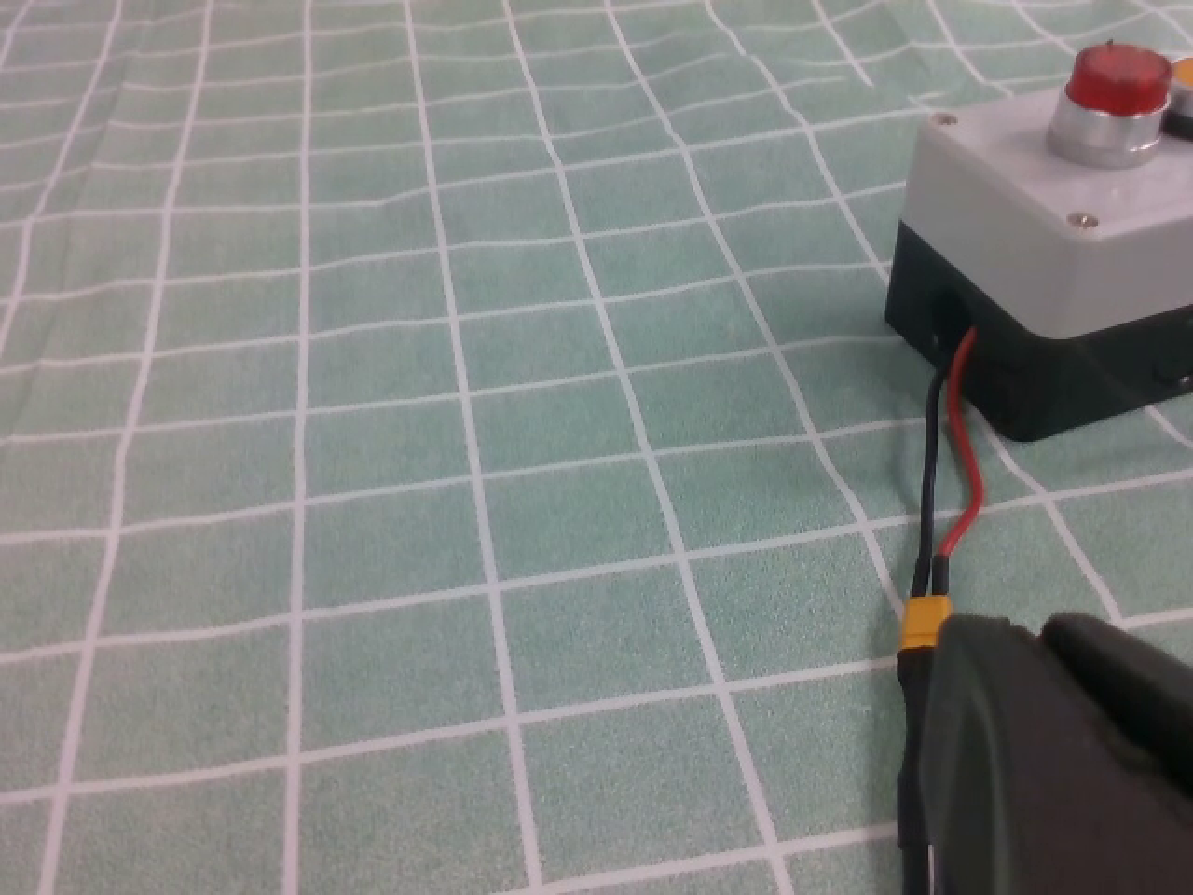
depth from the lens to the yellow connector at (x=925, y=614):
264 millimetres.
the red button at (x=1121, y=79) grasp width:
23 millimetres.
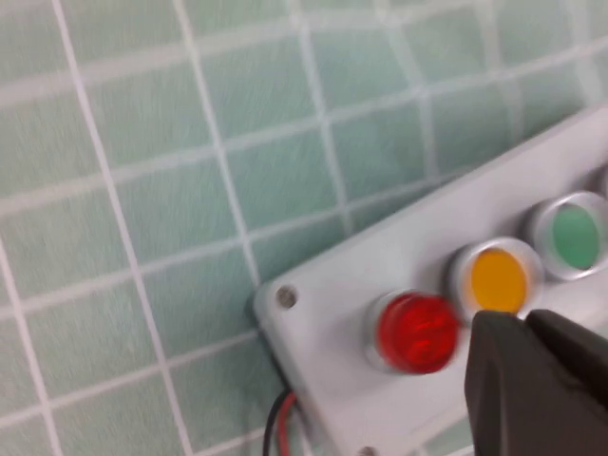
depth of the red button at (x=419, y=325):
177 millimetres.
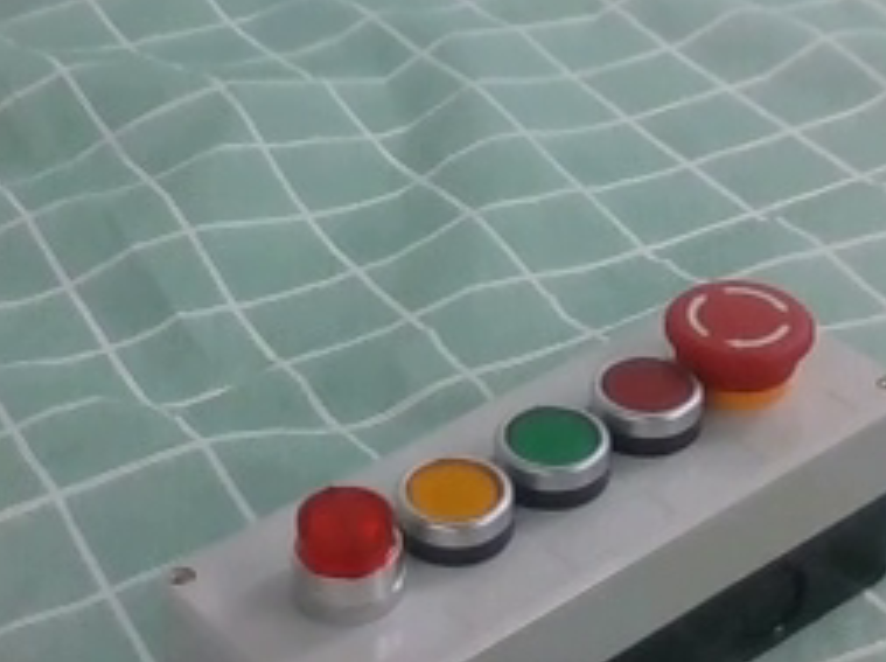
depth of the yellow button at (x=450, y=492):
517 millimetres.
